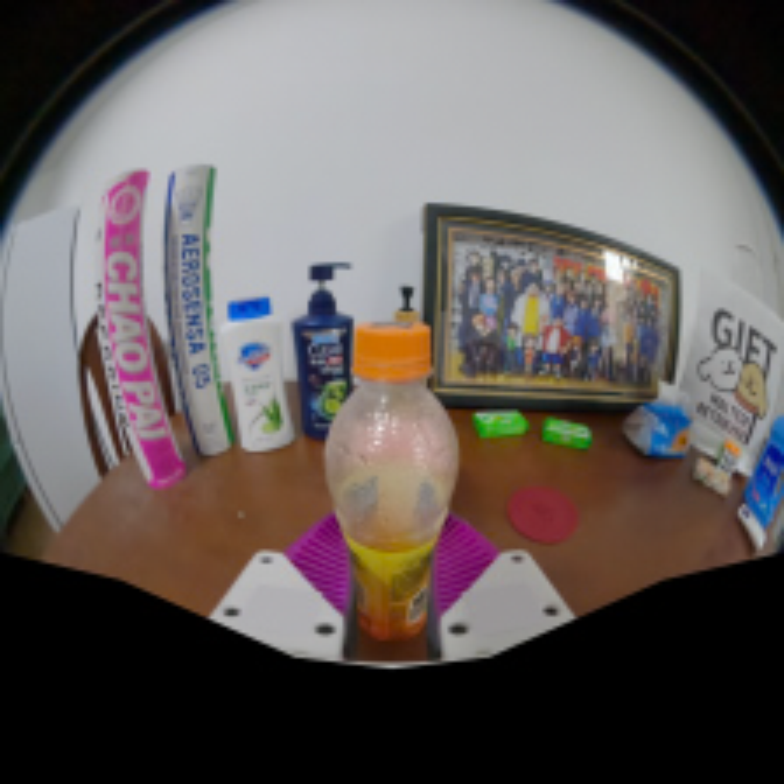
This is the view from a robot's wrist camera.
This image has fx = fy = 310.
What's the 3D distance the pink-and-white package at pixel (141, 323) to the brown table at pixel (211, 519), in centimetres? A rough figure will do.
About 23 centimetres
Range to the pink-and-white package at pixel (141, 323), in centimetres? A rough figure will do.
About 24 centimetres
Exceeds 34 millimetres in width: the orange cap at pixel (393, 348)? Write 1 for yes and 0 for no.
0
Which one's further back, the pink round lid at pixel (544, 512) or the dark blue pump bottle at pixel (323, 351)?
The dark blue pump bottle
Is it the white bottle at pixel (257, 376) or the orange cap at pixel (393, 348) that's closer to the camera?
The orange cap
